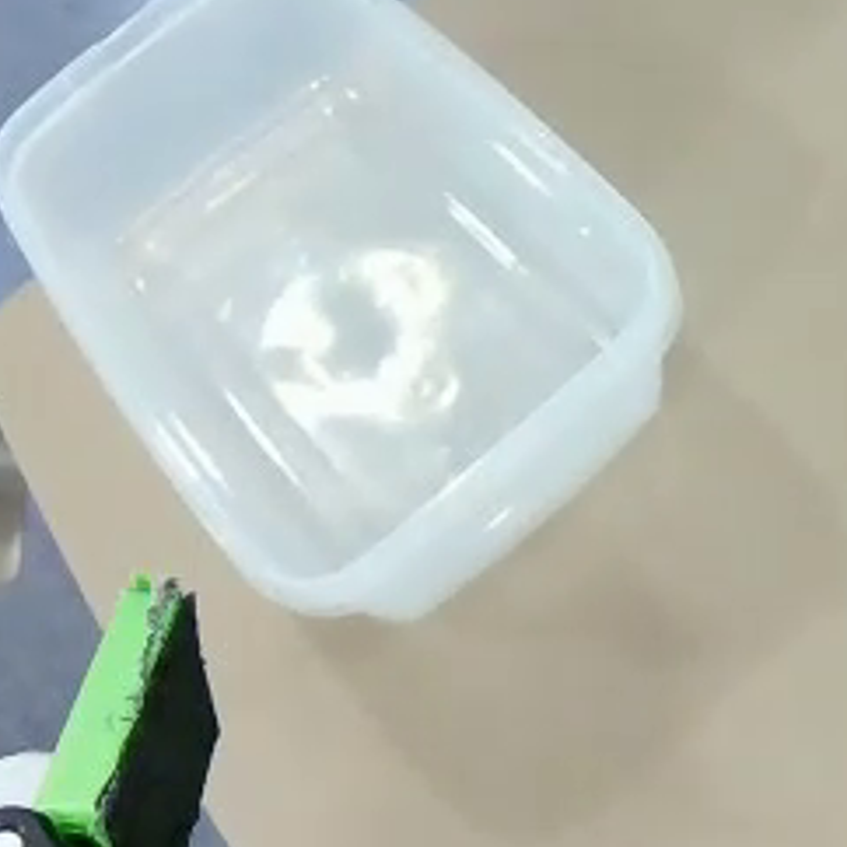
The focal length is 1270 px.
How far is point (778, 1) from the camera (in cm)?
69.3
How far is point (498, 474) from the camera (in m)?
0.461
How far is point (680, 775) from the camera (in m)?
0.503
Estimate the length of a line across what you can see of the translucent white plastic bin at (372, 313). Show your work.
Real span ≈ 21.2 cm
Edge pixels: (136, 425), (533, 120)
Span in the image = √((533 - 136)² + (425 - 120)²) = 501 px
